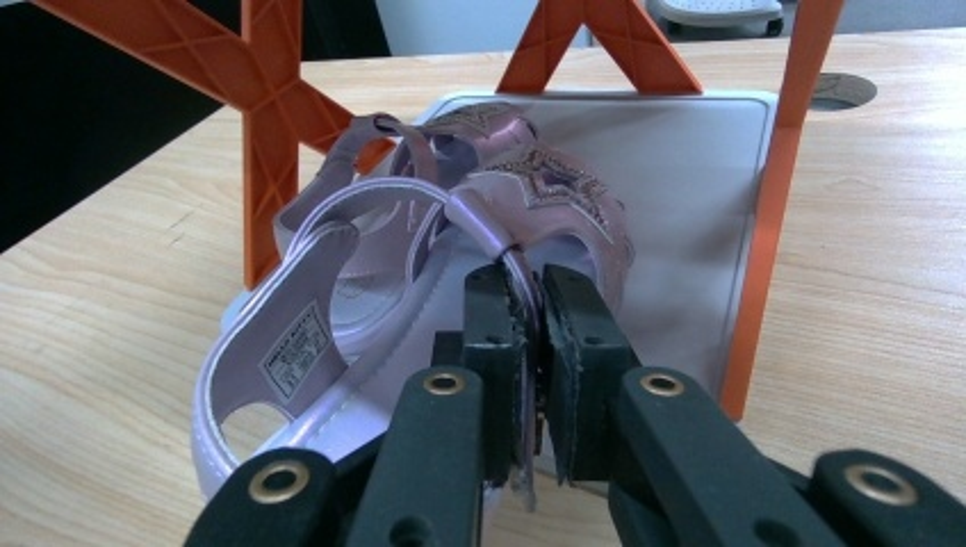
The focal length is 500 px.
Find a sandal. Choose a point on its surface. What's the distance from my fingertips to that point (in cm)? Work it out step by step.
Where the fingertips would meet: pixel (521, 302), depth ≈ 11.2 cm
Sandal: pixel (534, 210), depth ≈ 12.9 cm
Forward = object depth - fingertip depth = 12.9 - 11.2 = 1.7 cm
Right of the fingertips ≈ 0.5 cm
Down from the fingertips ≈ -2.3 cm
Straight-line distance = sqrt(forward^2 + right^2 + down^2) = sqrt(1.7^2 + 0.5^2 + (-2.3)^2) = 2.9 cm
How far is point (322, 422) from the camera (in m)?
0.15
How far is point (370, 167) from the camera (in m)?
0.33
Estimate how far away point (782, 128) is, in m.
0.14
